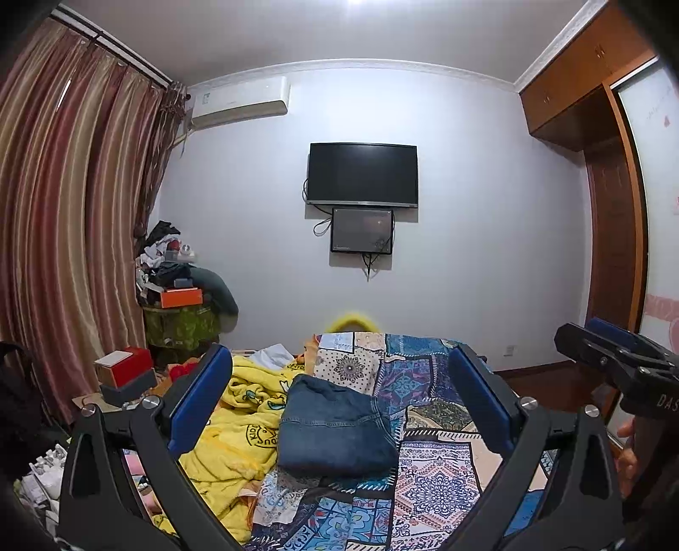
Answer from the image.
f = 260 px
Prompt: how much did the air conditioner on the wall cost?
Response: can't tell from a photo

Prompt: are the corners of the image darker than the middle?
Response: yes, the corners are dark

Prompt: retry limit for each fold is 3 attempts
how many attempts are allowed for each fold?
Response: 3 attempts

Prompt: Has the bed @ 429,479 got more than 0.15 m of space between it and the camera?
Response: Yes

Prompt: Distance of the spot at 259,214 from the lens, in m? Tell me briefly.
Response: Estimated at 1.759 m.

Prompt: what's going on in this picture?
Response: a gripper is held over a messy bed with fabrics on it, in a room with striped curtains and screens on the far wall.

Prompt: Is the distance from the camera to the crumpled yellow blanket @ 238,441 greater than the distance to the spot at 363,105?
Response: No

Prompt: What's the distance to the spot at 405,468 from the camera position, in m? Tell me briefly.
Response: 0.402 m from the camera.

